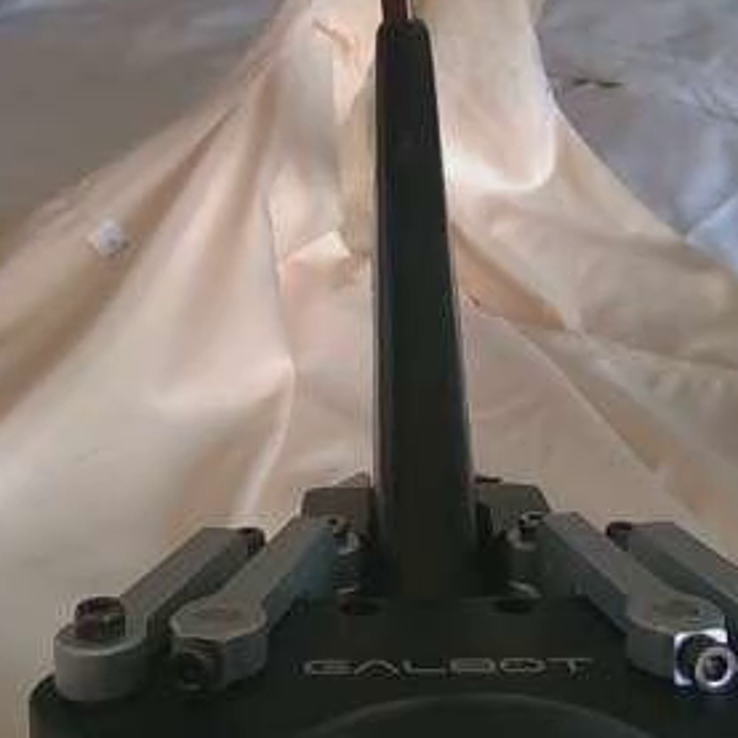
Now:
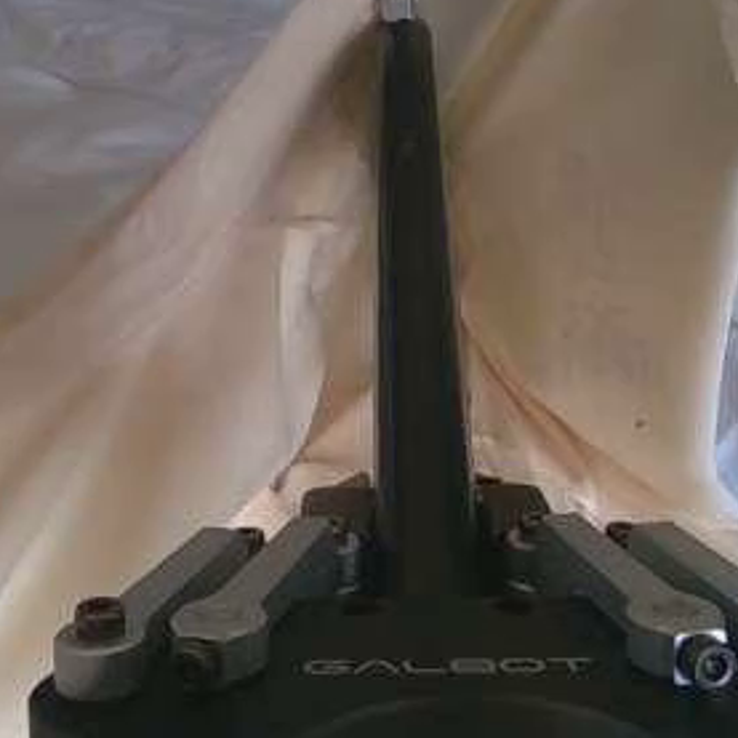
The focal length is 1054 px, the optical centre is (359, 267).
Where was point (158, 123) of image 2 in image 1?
[248, 5]
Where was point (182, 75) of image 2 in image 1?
out of view
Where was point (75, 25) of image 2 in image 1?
out of view
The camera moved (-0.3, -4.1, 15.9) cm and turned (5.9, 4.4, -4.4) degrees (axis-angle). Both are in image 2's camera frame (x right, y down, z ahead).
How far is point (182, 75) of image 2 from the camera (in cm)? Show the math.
Same point in image 1: out of view, so can't triangulate
Depth ≈ 105.0 cm
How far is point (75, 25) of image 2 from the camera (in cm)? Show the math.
Same point in image 1: out of view, so can't triangulate
Depth ≈ 119.4 cm
